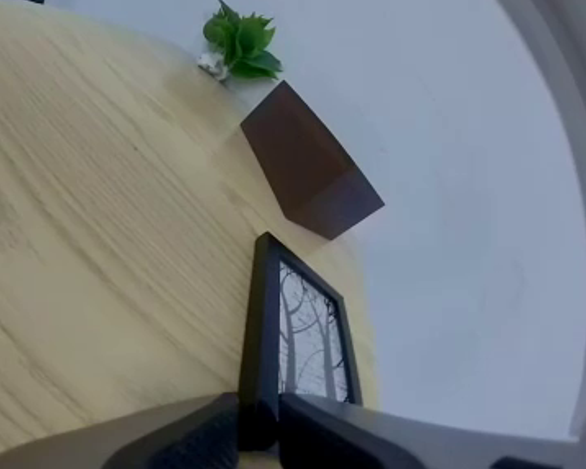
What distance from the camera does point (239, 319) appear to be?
0.444ft

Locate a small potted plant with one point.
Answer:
(239, 40)

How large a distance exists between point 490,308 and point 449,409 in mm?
526

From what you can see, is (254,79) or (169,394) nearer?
(169,394)

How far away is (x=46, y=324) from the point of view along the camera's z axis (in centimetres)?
5.5

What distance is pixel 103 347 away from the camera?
2.66 inches

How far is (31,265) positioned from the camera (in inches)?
2.42

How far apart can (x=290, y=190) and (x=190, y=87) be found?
230 mm

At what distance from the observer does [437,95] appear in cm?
47.6

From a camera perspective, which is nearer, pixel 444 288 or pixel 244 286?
pixel 244 286

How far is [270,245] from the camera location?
19.5 cm

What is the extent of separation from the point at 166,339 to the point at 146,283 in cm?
2.8

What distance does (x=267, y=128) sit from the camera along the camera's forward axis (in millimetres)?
353

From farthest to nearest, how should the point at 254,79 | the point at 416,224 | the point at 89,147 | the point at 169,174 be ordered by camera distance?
the point at 416,224 → the point at 254,79 → the point at 169,174 → the point at 89,147

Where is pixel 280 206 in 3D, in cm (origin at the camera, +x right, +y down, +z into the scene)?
(-1.5, -3.5, 30.6)

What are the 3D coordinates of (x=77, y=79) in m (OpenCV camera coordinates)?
(-0.166, -0.135, 0.144)

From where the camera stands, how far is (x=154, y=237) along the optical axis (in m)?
0.120

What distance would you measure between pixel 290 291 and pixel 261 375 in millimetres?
80
